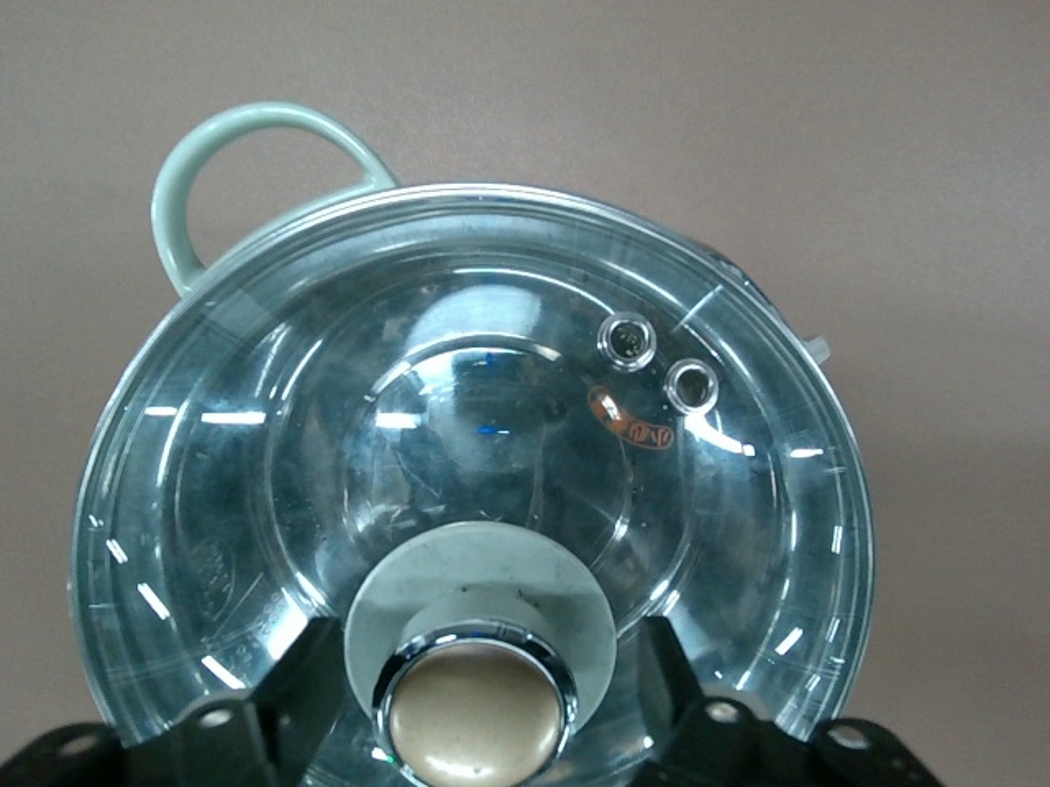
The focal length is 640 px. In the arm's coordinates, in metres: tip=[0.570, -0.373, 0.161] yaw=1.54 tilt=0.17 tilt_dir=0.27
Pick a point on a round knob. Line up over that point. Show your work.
Round knob: pixel (476, 717)
Spot straight below the gripper: (490, 641)
Offset right in the image ≈ -0.003 m
Offset up in the image ≈ -0.001 m
Image right, in the arm's axes = (cos(yaw), sin(yaw)) = (cos(1.54), sin(1.54)) = (0.031, 1.000)
Image up, in the arm's axes = (-sin(yaw), cos(yaw)) = (-1.000, 0.031)
Move = offset right × image right + offset up × image up = -0.003 × (0.031, 1.000) + (-0.001) × (-1.000, 0.031) = (0.001, -0.003) m
Target = tip + move = (0.570, -0.373) + (0.001, -0.003) = (0.571, -0.376) m
Length of the move = √(0.001² + (-0.003)²) = 0.003 m
Lined up to begin with (within 0.02 m)? 0.003 < 0.02, so yes
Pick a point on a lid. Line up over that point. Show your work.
Lid: pixel (253, 471)
Spot straight below the gripper: (490, 641)
Offset right in the image ≈ -0.079 m
Offset up in the image ≈ 0.027 m
Image right, in the arm's axes = (cos(yaw), sin(yaw)) = (cos(1.54), sin(1.54)) = (0.031, 1.000)
Image up, in the arm's axes = (-sin(yaw), cos(yaw)) = (-1.000, 0.031)
Move = offset right × image right + offset up × image up = -0.079 × (0.031, 1.000) + 0.027 × (-1.000, 0.031) = (-0.029, -0.078) m
Target = tip + move = (0.570, -0.373) + (-0.029, -0.078) = (0.541, -0.451) m
Length of the move = √((-0.029)² + (-0.078)²) = 0.083 m
Lined up to begin with (within 0.02 m)? 0.083 ≥ 0.02, so no
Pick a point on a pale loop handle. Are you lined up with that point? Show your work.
Pale loop handle: pixel (238, 122)
Spot straight below the gripper: (490, 641)
Offset right in the image ≈ -0.065 m
Offset up in the image ≈ 0.134 m
Image right, in the arm's axes = (cos(yaw), sin(yaw)) = (cos(1.54), sin(1.54)) = (0.031, 1.000)
Image up, in the arm's axes = (-sin(yaw), cos(yaw)) = (-1.000, 0.031)
Move = offset right × image right + offset up × image up = -0.065 × (0.031, 1.000) + 0.134 × (-1.000, 0.031) = (-0.136, -0.061) m
Target = tip + move = (0.570, -0.373) + (-0.136, -0.061) = (0.434, -0.434) m
Length of the move = √((-0.136)² + (-0.061)²) = 0.149 m
Lined up (within 0.02 m)? 0.149 ≥ 0.02, so no
